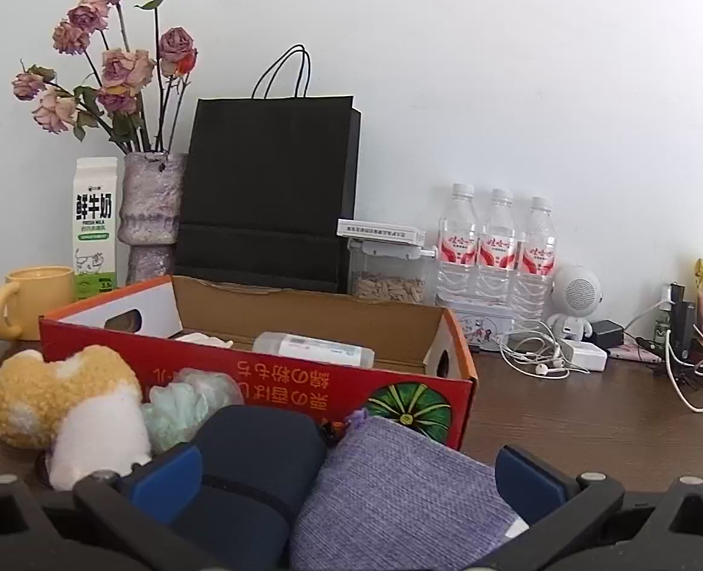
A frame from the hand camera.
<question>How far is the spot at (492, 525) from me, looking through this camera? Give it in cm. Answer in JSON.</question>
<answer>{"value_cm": 14.2}</answer>
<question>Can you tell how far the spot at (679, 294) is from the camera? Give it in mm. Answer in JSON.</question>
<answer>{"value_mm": 639}</answer>
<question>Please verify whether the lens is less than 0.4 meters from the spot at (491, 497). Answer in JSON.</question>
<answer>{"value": true}</answer>
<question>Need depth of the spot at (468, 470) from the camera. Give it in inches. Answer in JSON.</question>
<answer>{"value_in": 6.6}</answer>
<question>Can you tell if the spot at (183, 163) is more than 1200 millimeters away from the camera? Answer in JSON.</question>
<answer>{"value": false}</answer>
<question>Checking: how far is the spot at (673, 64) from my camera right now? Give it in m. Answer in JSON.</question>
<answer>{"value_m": 0.609}</answer>
